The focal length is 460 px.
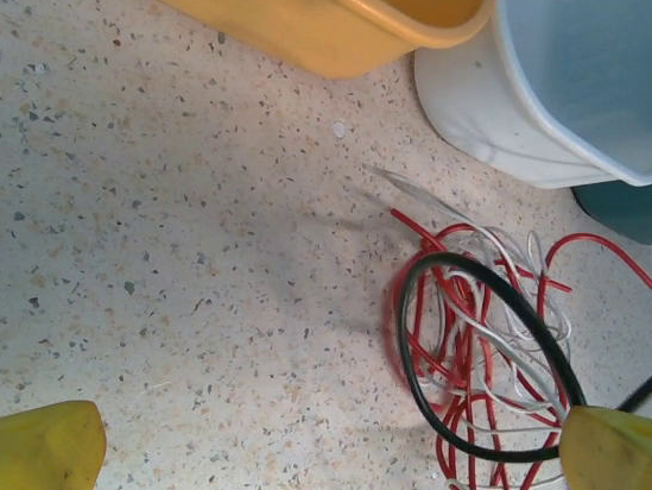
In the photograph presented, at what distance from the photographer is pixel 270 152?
7.60 inches

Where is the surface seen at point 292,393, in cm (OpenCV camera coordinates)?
(-1.3, 6.0, 18.5)

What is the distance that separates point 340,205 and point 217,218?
59mm

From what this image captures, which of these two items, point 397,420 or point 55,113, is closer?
point 55,113

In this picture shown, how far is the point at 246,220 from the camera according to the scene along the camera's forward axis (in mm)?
183

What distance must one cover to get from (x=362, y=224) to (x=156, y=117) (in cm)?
10.0

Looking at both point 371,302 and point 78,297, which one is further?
point 371,302

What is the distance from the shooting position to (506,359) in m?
0.27

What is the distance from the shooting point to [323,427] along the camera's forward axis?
0.19 metres

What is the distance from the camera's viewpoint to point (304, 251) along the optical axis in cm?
19.7

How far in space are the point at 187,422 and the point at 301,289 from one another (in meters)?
0.07

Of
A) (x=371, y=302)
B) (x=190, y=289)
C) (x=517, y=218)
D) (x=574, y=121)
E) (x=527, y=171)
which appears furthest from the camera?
(x=574, y=121)

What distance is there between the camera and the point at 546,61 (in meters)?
0.32

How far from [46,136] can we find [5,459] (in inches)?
4.39

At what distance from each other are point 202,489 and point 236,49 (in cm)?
16.9

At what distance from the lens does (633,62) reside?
29.3cm

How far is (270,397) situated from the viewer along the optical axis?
0.18 metres

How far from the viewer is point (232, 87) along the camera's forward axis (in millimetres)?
187

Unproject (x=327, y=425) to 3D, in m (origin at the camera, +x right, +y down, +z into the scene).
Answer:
(0.001, 0.076, 0.193)

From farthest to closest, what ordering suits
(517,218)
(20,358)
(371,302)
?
(517,218) → (371,302) → (20,358)

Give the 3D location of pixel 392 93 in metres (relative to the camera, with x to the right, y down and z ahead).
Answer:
(0.034, -0.077, 0.239)

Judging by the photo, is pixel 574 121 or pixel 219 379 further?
pixel 574 121

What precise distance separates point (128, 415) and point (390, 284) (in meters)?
0.13
